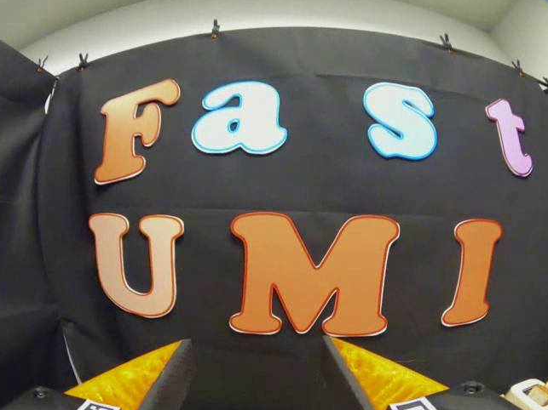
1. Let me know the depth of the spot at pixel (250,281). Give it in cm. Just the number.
57.6
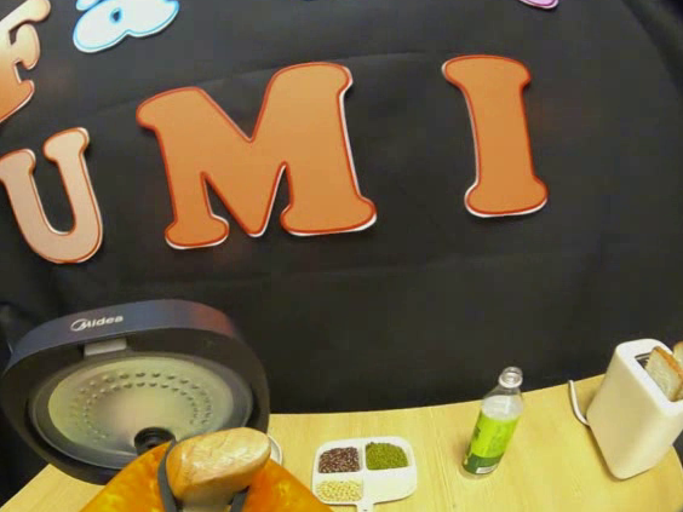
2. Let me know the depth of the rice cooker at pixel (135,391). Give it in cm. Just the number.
26.9
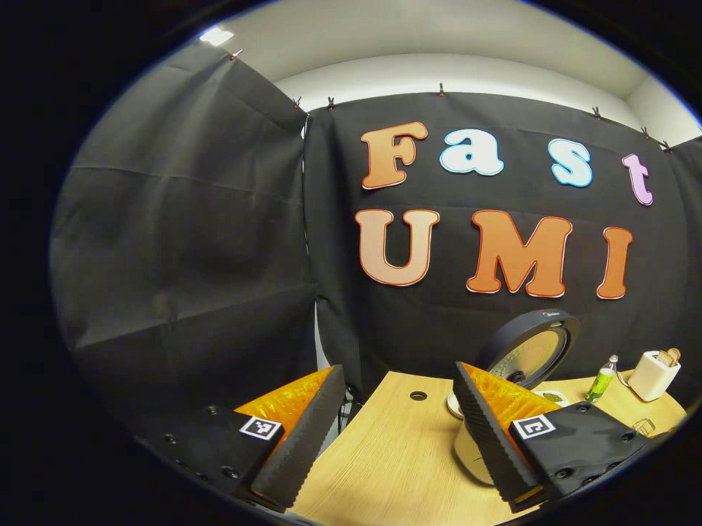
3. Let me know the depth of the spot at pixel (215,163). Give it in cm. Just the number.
56.2
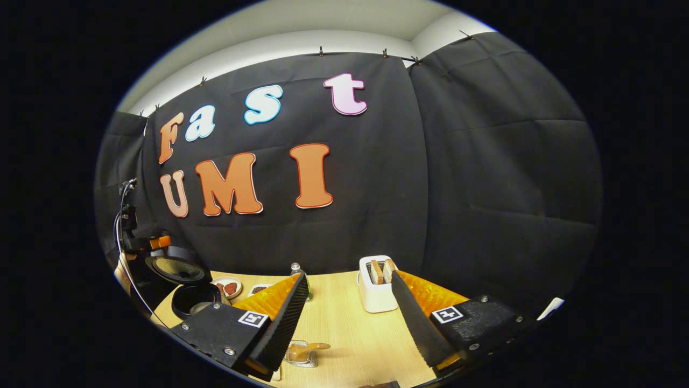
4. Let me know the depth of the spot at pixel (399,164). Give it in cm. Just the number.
80.3
